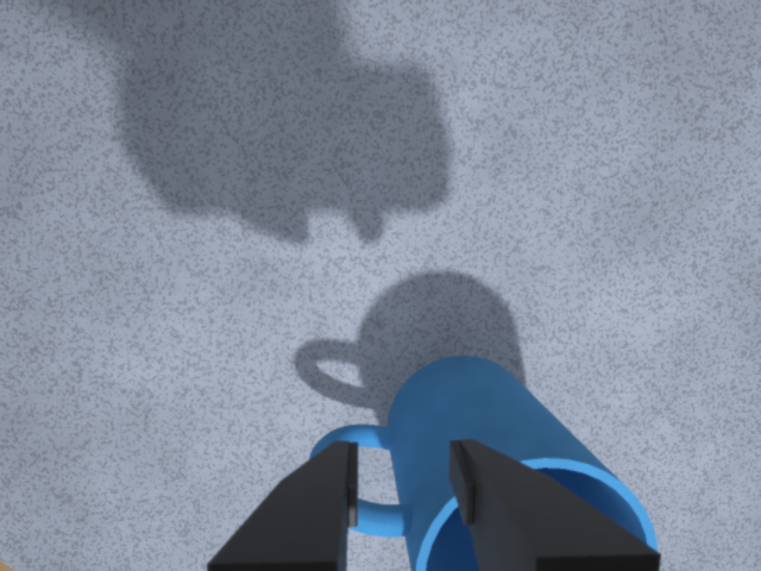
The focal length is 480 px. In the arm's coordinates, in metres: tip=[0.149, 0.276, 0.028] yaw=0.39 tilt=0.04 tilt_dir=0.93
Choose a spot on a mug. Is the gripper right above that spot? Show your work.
Mug: pixel (491, 420)
Where the gripper would land: (376, 337)
Offset right in the image ≈ 0.037 m
Offset up in the image ≈ -0.011 m
Image right, in the arm's axes = (cos(yaw), sin(yaw)) = (cos(0.39), sin(0.39)) = (0.925, 0.380)
Image up, in the arm's axes = (-sin(yaw), cos(yaw)) = (-0.380, 0.925)
Move = offset right * image right + offset up * image up = 0.037 * (0.925, 0.380) + (-0.011) * (-0.380, 0.925) = (0.038, 0.004) m
Target = tip + move = (0.149, 0.276) + (0.038, 0.004) = (0.187, 0.280) m
Length of the move = sqrt(0.038^2 + 0.004^2) = 0.038 m
Lined up (within 0.02 m)? 0.038 >= 0.02, so no
